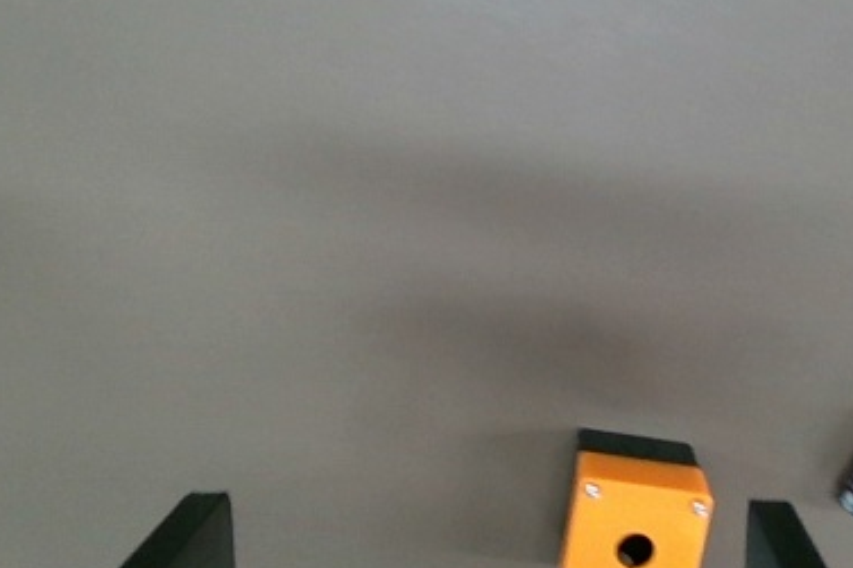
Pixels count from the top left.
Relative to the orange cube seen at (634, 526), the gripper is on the left.
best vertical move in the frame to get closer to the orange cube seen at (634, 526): down
